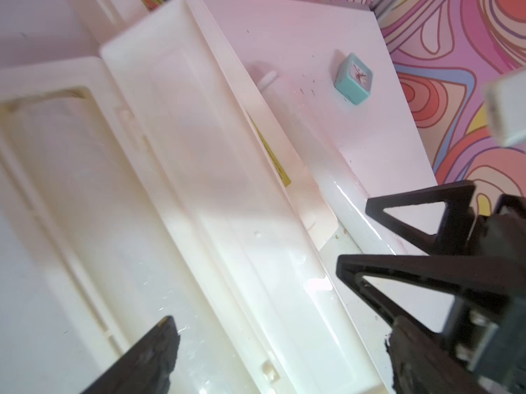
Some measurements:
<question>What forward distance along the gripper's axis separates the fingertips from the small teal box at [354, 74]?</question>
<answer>The small teal box at [354, 74] is 39.1 cm ahead.</answer>
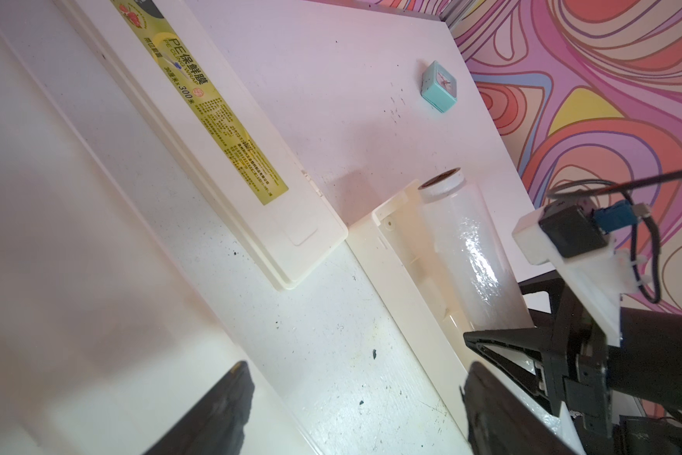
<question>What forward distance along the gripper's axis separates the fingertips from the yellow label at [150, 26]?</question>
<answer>The yellow label at [150, 26] is 22.8 cm ahead.</answer>
